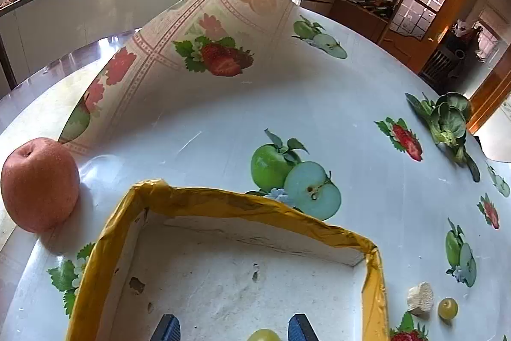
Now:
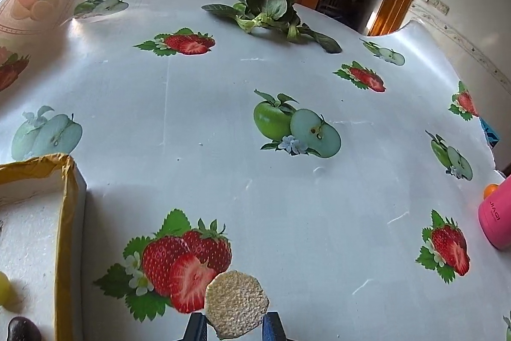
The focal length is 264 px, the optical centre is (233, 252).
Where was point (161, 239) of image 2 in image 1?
[400, 333]
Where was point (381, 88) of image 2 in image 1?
[497, 225]
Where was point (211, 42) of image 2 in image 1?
[420, 148]
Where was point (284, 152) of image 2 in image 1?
[455, 278]
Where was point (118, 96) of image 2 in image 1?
[369, 176]
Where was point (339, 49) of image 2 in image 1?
[479, 178]
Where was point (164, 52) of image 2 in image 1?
[398, 146]
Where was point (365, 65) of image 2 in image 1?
[491, 198]
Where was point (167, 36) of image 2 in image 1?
[393, 123]
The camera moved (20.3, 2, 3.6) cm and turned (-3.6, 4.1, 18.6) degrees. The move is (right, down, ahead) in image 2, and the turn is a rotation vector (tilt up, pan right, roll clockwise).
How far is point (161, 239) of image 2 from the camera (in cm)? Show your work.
Match in image 1: (400, 333)
Lens distortion: too large to triangulate
Depth ≈ 17.8 cm
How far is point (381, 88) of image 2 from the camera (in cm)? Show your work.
Match in image 1: (497, 225)
Lens distortion: too large to triangulate
Depth ≈ 28.6 cm
